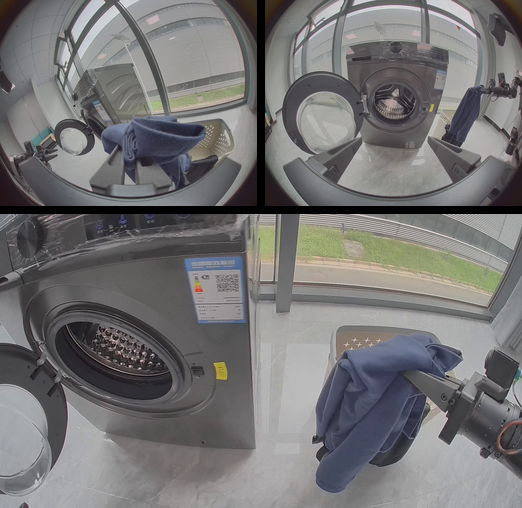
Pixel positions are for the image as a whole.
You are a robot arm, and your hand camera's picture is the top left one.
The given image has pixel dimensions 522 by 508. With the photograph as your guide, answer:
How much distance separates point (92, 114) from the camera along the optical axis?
386 mm

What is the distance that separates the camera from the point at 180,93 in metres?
0.767

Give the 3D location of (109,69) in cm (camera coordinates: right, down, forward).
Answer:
(-9.3, -16.5, 31.9)

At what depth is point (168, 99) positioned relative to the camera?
33.83 inches

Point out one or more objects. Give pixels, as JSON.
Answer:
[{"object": "blue garment", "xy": [161, 137]}, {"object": "laundry basket", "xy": [216, 139]}]

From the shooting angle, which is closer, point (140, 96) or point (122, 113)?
point (122, 113)

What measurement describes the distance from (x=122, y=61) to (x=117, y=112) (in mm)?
876

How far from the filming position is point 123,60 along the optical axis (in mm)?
891

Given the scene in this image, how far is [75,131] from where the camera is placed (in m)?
0.537

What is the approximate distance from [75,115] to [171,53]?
4.507 metres

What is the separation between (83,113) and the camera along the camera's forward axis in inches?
20.06

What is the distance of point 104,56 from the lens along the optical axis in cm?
101.0

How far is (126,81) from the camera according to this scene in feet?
1.350

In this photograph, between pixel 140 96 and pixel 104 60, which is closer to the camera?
pixel 140 96

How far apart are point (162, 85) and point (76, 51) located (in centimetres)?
210.4

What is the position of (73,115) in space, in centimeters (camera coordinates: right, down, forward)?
(-303.9, 67.5, 324.1)

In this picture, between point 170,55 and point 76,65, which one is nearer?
point 170,55

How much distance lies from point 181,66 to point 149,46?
431 millimetres
